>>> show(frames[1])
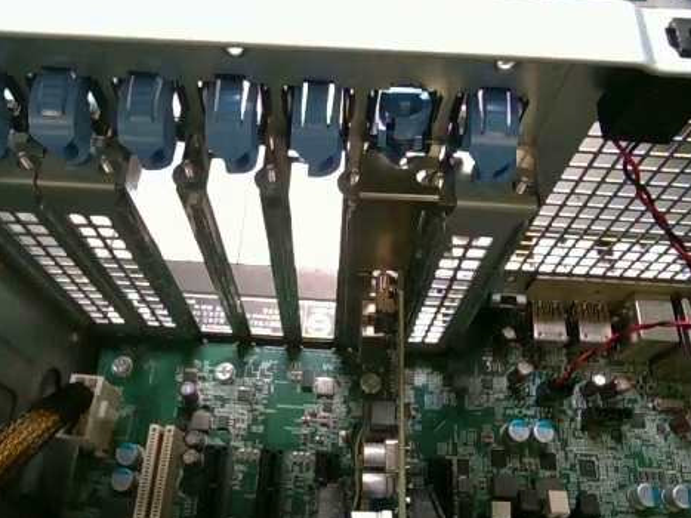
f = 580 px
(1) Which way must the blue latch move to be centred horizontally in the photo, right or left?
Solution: right
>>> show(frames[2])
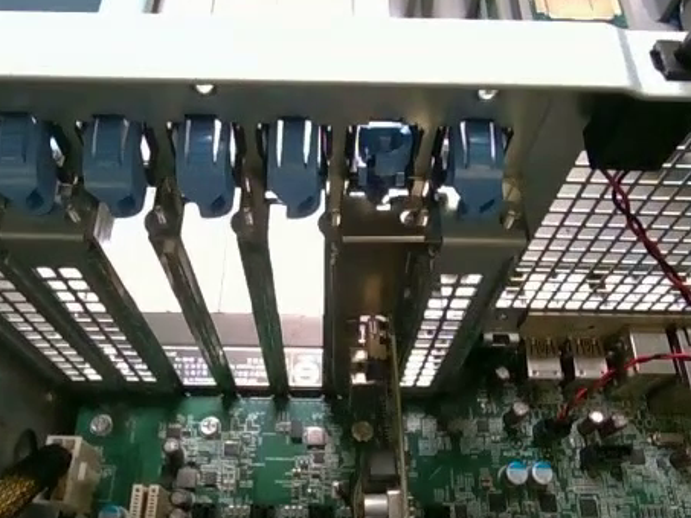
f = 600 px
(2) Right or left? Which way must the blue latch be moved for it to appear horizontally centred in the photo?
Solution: right
